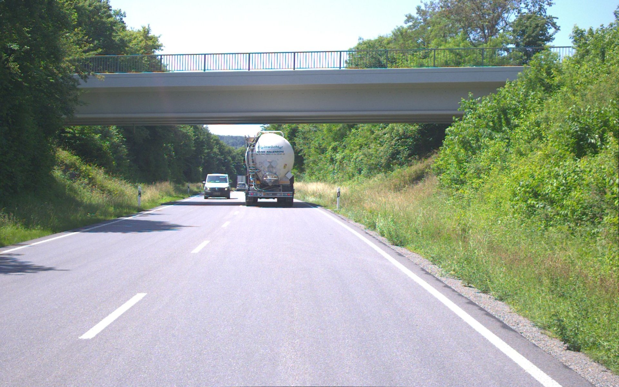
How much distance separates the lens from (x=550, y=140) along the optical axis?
1448 inches

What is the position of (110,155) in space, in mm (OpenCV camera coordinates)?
(-13574, -2307, 76163)

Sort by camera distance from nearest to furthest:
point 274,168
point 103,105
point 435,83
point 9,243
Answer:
point 9,243, point 274,168, point 435,83, point 103,105

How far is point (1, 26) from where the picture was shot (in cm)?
3902

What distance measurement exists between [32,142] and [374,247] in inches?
1015

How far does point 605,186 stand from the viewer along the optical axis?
25.7m

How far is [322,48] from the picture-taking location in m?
59.6

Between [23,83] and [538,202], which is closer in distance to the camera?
[538,202]

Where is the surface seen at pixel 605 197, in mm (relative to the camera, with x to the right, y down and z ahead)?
(6897, 193, 25560)

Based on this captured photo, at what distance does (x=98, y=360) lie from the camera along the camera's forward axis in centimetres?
911

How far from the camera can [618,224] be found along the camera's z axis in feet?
79.7

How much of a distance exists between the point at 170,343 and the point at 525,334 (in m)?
3.45

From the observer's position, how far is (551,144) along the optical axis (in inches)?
1417

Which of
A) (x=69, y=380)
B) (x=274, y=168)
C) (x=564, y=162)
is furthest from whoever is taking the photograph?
(x=274, y=168)

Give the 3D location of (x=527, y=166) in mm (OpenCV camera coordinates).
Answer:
(7918, -818, 39725)

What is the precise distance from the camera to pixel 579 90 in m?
42.4

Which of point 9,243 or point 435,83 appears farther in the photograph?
point 435,83

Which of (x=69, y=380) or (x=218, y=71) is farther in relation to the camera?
(x=218, y=71)

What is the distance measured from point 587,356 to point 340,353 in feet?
7.47

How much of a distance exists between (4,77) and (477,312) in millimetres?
29440

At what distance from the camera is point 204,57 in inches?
2388

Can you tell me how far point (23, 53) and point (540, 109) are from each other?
68.6ft

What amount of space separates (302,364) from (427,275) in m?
8.18
